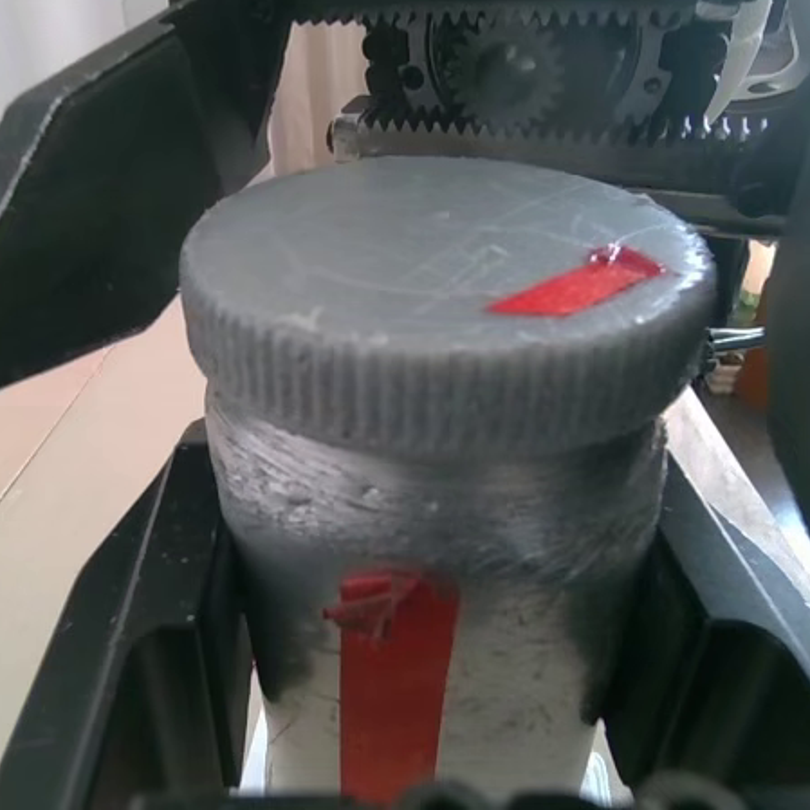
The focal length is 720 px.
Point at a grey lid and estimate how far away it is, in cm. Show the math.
Pixel: (340, 285)
Opposite edges: (184, 305), (711, 305)
Apparent span = 711 - 184 = 527 px
Physical span: about 4.2 cm
Depth = focal length * physical span / apparent span = 720 * 4.2 / 527 = 5.7 cm
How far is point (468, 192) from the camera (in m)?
0.07
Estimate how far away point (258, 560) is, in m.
0.07
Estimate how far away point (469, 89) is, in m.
0.10
